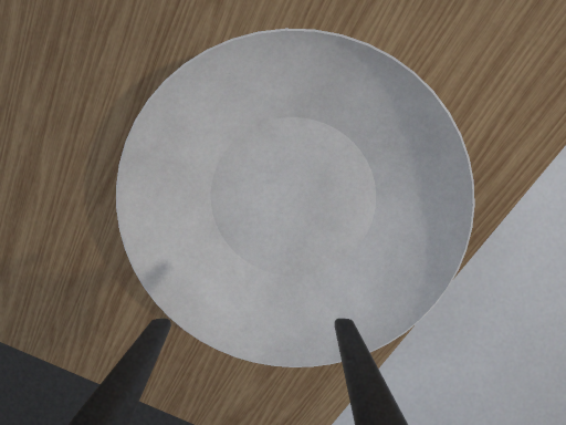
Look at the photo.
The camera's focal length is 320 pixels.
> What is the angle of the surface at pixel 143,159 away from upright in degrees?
32
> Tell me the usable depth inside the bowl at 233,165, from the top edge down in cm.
5.4
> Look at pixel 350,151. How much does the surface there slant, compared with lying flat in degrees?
1
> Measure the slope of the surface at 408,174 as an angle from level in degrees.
43
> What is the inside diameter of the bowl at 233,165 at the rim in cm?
22.6
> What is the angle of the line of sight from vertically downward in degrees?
19
